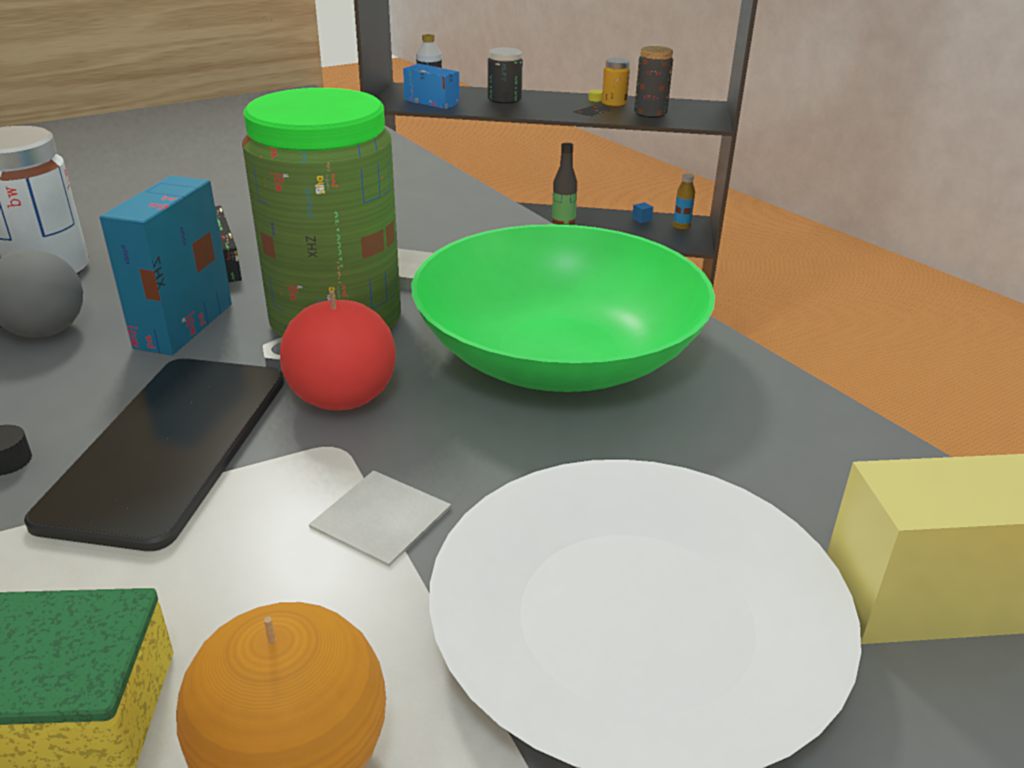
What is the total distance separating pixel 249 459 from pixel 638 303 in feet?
0.905

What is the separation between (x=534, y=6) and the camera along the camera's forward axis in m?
4.016

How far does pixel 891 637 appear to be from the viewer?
0.380m

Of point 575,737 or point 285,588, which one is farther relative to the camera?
point 285,588

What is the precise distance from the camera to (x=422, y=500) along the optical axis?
45.0cm

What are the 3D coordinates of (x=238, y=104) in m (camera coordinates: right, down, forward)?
(-0.319, -0.326, 1.039)

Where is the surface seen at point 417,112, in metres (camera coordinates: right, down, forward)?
(-0.221, -0.635, 2.082)

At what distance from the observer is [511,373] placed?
1.622 feet

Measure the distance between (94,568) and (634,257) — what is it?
386mm

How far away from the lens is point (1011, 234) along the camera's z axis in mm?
2624

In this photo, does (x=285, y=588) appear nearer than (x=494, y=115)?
Yes

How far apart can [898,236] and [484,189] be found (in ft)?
8.148

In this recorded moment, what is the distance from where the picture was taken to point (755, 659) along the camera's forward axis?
366mm

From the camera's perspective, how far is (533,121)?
2.053 meters

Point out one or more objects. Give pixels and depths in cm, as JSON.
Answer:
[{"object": "ball", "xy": [38, 293], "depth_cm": 55.1}, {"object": "box", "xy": [167, 263], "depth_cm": 54.6}]

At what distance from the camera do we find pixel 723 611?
0.389 meters

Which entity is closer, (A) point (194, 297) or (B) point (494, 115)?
(A) point (194, 297)

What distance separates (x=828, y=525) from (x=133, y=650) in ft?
1.049
